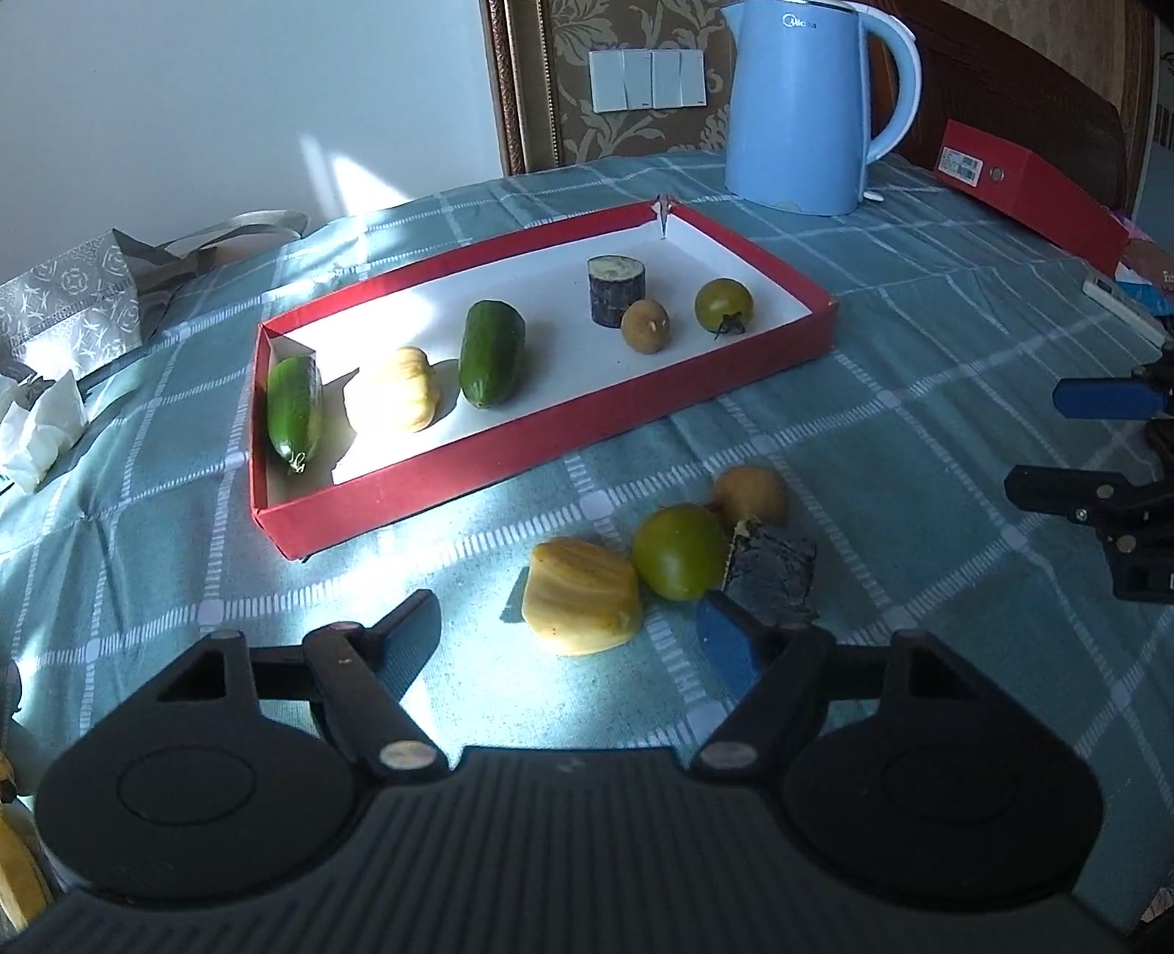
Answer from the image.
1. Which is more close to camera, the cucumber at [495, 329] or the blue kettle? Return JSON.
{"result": "cucumber"}
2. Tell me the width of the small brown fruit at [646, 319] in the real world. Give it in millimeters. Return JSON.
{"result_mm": 27}
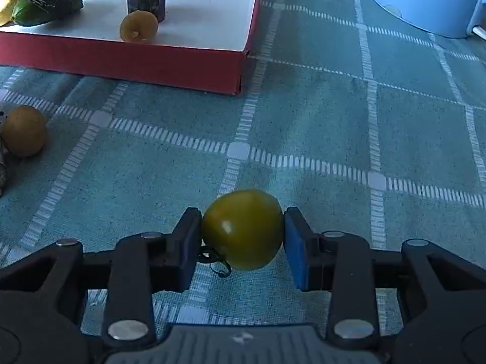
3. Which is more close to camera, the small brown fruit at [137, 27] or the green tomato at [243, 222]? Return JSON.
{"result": "green tomato"}
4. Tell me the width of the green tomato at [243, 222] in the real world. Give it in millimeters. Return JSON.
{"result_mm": 29}
